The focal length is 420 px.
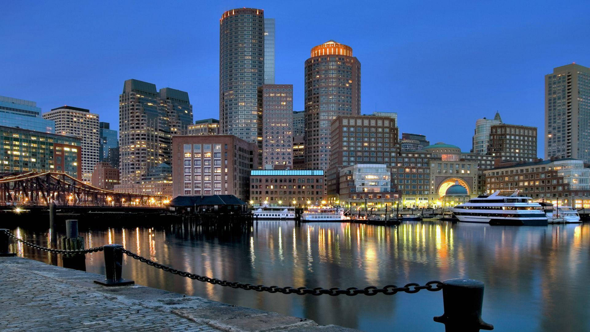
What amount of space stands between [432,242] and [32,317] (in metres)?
66.2

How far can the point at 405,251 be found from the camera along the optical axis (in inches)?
2254

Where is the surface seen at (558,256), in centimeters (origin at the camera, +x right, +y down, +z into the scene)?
(3346, 1151, 5366)

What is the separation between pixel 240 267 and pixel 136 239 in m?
38.3

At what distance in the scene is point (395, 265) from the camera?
4531 centimetres

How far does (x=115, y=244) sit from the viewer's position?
14.6 meters

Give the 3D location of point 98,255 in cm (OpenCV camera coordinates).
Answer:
(-2343, 1064, 5031)

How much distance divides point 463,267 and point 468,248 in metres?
19.4

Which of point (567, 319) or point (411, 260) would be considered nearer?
point (567, 319)

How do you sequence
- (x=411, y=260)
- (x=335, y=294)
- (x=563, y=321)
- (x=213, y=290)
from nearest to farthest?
(x=335, y=294)
(x=563, y=321)
(x=213, y=290)
(x=411, y=260)

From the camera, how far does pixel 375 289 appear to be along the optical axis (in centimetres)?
1007

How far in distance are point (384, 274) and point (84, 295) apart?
103 feet

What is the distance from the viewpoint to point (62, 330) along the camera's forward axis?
32.3 ft

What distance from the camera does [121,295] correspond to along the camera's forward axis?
13.4 metres

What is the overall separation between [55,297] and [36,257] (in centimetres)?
3818

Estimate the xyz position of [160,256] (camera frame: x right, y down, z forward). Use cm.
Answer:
(-1655, 1120, 5206)

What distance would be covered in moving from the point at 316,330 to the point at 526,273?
3903 cm

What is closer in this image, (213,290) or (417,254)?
(213,290)

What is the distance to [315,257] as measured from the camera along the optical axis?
2030 inches

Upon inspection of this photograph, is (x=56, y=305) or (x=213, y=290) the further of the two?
(x=213, y=290)

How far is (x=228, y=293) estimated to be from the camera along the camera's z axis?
30391mm

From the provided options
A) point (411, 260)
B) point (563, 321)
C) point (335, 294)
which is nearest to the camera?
point (335, 294)

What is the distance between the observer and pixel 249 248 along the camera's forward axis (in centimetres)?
6138
